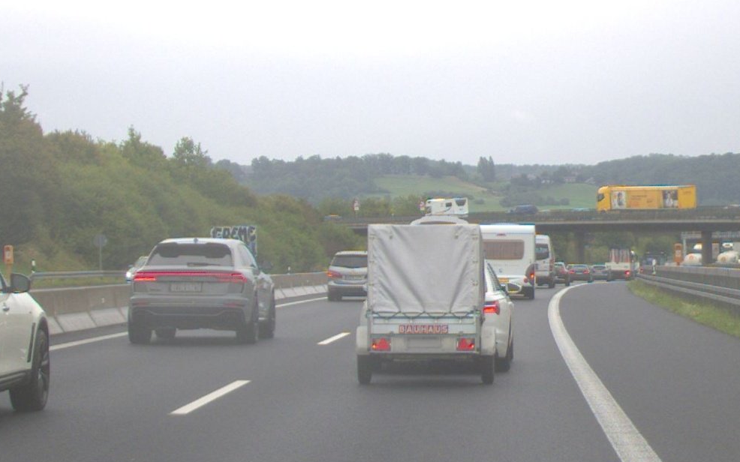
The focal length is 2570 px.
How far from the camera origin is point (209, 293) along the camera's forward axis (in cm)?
4018

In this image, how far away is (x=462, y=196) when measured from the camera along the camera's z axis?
91.5 feet

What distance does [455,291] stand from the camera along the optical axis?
27.8 m

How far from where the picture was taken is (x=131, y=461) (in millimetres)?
18335

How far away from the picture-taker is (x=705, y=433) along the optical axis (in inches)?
824

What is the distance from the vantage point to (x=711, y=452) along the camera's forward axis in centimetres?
1917

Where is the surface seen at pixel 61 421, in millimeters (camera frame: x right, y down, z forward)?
(-2636, 1625, 22131)

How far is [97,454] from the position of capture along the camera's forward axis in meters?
18.8

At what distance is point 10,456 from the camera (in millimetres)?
18742

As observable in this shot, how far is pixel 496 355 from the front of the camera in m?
27.7
